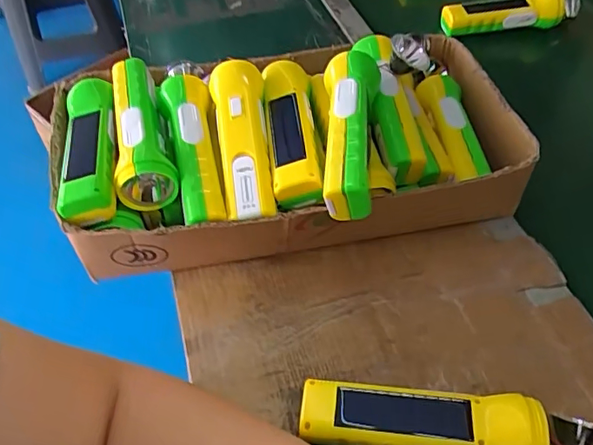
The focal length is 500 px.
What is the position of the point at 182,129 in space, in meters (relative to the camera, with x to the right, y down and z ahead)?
(-0.103, -0.084, 0.453)

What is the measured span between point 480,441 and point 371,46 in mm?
384

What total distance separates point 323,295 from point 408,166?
0.456 feet

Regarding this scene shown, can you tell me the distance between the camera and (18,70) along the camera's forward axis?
1646 millimetres

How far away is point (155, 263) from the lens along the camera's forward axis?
1.451 ft

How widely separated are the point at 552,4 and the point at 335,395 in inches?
25.97

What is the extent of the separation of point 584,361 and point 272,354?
0.253 meters

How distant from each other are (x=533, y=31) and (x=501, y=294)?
0.519 m

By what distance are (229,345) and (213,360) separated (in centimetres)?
1.8

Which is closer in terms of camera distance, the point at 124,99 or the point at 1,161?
the point at 124,99

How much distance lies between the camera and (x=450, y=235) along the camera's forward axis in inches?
19.67

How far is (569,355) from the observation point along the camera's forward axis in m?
0.412

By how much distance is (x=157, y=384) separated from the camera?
1.141 ft

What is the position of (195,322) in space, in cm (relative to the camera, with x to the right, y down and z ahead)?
(-8.7, 8.6, 43.2)

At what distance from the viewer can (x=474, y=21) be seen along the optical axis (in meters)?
0.725

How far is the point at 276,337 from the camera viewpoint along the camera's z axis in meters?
0.425

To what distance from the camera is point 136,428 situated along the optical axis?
0.322 m

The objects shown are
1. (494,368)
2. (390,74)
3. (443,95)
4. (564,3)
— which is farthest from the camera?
(564,3)

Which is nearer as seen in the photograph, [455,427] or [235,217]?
[455,427]

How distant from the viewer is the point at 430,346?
42.1cm

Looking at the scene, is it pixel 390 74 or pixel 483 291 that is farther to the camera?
pixel 390 74

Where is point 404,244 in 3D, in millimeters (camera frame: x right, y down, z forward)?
(104, 21, 485)

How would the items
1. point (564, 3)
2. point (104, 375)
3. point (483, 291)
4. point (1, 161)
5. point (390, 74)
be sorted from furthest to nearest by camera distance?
point (1, 161), point (564, 3), point (390, 74), point (483, 291), point (104, 375)
